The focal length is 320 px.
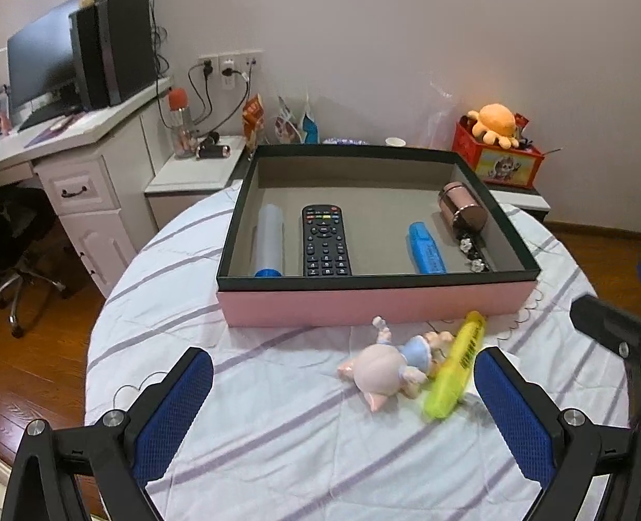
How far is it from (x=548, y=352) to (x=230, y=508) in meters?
0.296

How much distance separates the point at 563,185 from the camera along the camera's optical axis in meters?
1.272

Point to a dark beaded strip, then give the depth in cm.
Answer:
[473, 254], 31.3 cm

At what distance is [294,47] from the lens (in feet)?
3.131

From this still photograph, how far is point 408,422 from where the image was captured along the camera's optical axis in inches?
8.13

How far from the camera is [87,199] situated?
76.0 cm

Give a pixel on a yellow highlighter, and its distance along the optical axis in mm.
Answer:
(453,368), 219 mm

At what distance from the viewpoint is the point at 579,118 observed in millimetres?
1019

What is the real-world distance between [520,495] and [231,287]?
0.888ft

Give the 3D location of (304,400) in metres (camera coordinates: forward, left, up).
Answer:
(0.220, 0.013, -0.103)

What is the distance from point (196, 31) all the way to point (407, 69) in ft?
2.621

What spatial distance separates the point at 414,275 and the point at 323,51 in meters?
1.049

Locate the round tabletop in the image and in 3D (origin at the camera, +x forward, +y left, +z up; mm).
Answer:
(297, 488), at (172, 18, -149)

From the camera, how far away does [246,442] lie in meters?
0.194

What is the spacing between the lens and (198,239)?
13.45 inches

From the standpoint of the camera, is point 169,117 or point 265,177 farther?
point 169,117

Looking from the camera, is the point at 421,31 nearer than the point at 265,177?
No

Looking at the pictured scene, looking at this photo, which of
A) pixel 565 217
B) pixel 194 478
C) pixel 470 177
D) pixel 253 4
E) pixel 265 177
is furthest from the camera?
pixel 565 217

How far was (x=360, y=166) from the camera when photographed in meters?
0.413

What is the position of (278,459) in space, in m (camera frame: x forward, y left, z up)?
(0.186, 0.030, -0.135)
